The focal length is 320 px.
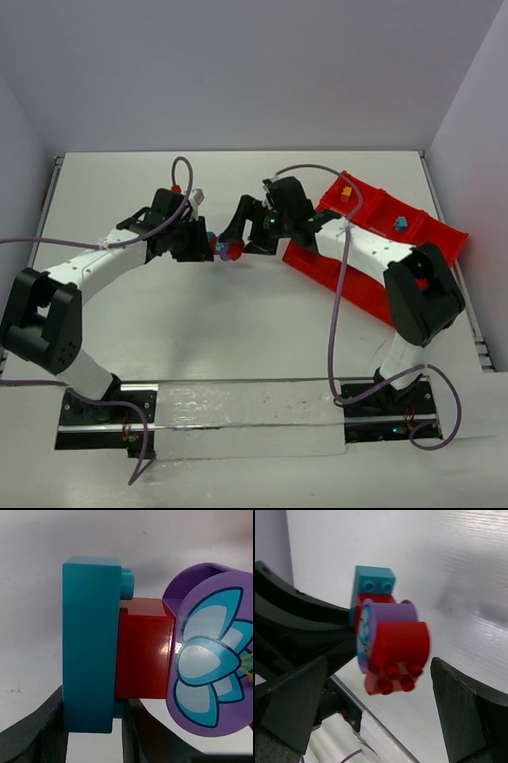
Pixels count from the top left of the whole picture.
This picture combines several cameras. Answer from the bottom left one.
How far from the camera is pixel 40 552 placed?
199mm

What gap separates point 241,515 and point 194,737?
0.197 meters

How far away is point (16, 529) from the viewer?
18.9 centimetres

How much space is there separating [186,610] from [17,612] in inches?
5.10

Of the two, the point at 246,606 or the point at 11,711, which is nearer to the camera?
the point at 246,606

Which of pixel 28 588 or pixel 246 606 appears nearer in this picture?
pixel 246 606

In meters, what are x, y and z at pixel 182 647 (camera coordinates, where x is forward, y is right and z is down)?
(0.112, 0.019, 0.004)

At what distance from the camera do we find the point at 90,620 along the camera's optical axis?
4.21 inches

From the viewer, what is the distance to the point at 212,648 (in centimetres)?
11.3

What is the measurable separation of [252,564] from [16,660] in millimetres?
206

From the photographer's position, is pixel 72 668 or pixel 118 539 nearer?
pixel 72 668

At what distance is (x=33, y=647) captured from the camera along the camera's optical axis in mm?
212

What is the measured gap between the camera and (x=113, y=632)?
109 millimetres

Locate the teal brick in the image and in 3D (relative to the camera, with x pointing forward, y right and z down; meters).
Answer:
[89,647], at (0.109, -0.013, 0.004)

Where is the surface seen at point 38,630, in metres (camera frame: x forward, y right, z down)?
(0.211, -0.059, -0.004)

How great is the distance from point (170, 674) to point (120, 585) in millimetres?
36

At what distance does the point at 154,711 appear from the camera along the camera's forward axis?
274 mm

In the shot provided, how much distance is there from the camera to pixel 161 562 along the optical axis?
23.9cm
